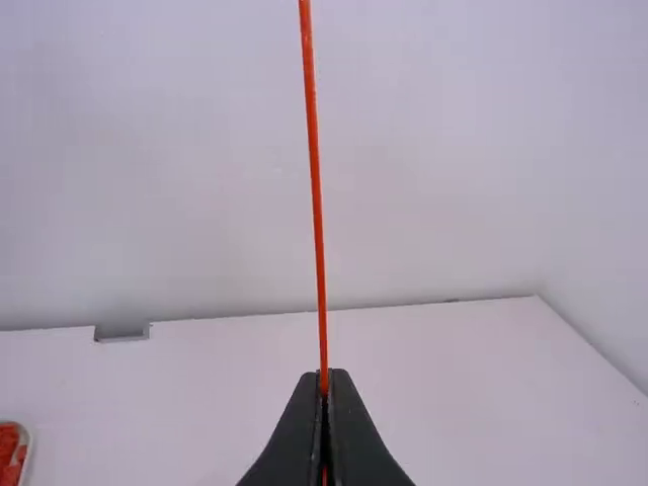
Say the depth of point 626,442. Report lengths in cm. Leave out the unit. 56.7
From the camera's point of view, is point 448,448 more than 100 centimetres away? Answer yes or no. no
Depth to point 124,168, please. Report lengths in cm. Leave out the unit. 44.3
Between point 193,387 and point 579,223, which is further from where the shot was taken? point 579,223
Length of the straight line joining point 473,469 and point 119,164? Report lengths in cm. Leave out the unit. 54.6
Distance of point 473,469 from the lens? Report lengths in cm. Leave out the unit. 47.6
